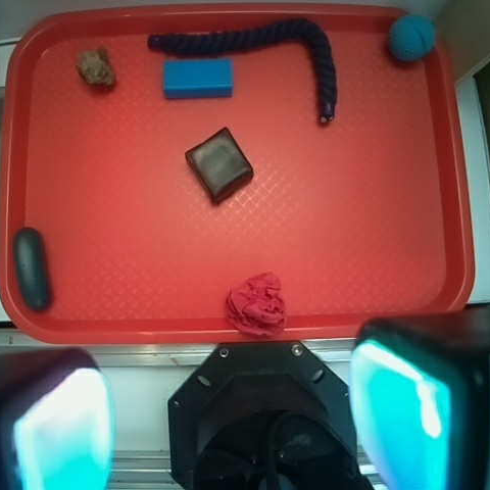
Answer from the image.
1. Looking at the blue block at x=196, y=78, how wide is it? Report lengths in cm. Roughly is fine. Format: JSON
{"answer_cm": 3}
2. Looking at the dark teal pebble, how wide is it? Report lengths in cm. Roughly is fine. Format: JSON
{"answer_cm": 2}
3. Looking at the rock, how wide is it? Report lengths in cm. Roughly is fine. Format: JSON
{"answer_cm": 3}
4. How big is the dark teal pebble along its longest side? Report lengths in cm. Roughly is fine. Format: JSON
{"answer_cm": 7}
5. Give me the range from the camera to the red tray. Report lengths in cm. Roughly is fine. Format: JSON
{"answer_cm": 29}
